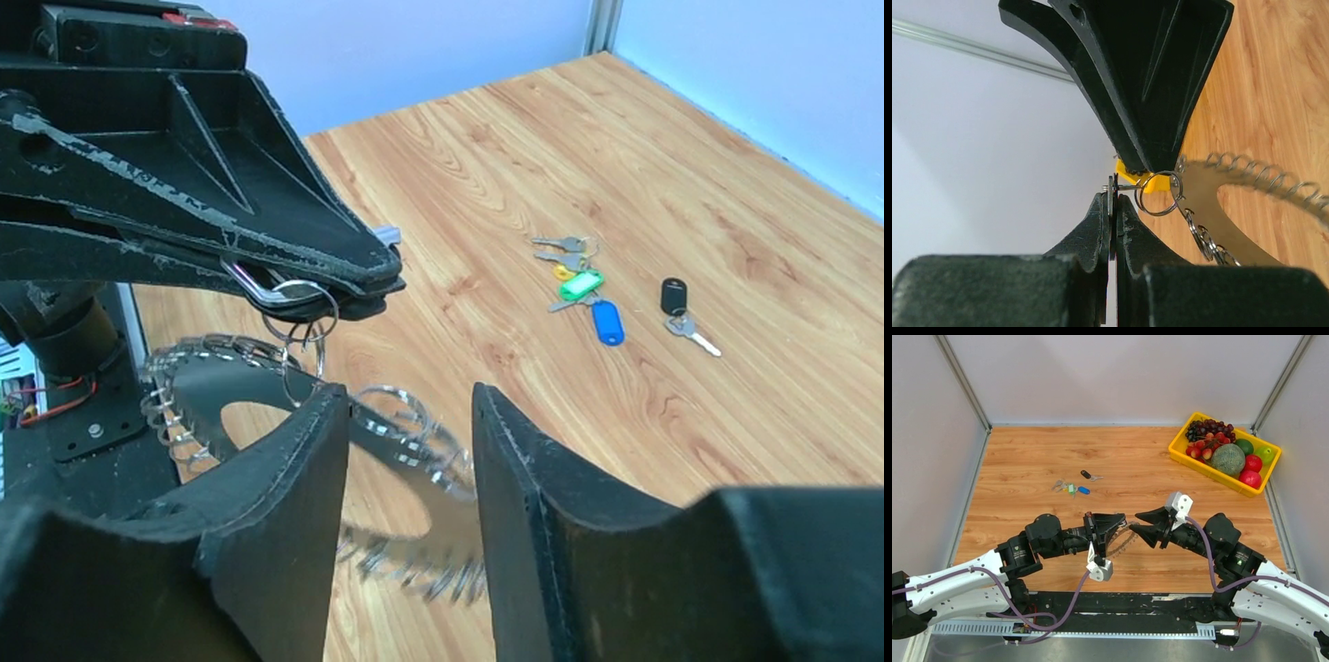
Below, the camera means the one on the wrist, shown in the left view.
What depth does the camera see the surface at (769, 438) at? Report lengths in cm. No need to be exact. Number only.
46
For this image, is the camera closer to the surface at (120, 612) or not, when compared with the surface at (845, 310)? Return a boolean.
true
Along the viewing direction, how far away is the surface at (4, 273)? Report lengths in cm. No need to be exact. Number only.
14
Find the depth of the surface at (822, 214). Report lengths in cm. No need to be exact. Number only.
63
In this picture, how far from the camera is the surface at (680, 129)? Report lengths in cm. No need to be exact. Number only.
74
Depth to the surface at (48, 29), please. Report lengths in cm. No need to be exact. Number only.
14
